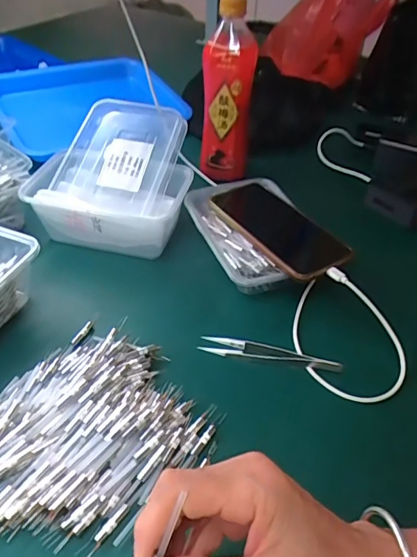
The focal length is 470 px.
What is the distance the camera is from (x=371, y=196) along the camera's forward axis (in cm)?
62.4

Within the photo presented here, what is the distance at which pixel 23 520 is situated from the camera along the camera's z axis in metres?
0.303

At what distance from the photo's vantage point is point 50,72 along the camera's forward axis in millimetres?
836

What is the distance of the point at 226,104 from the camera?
0.593 meters

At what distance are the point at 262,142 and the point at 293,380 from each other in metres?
0.442

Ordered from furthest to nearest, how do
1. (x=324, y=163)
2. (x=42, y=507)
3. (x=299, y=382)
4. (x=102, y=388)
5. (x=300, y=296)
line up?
(x=324, y=163)
(x=300, y=296)
(x=299, y=382)
(x=102, y=388)
(x=42, y=507)

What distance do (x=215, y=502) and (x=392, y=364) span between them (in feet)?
0.900

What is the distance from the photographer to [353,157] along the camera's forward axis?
2.391 feet

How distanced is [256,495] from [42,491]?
6.89 inches

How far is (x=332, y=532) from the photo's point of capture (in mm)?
216

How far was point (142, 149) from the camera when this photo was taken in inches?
21.87

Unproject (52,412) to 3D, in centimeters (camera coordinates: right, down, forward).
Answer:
(-11.9, 10.2, 35.4)

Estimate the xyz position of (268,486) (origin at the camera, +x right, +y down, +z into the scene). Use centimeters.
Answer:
(2.7, 9.3, 20.8)

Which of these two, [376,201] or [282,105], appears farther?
[282,105]

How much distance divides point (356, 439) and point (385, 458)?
2.6 centimetres

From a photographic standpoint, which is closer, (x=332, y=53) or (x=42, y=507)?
(x=42, y=507)

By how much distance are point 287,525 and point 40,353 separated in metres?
0.354

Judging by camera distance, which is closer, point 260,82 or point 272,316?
point 272,316

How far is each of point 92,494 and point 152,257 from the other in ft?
0.894

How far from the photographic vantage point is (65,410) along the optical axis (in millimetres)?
354

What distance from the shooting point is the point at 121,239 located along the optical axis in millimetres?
514

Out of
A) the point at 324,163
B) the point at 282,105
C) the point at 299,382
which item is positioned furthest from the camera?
the point at 282,105

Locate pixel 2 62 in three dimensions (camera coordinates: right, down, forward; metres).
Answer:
(-0.444, -0.466, 1.009)
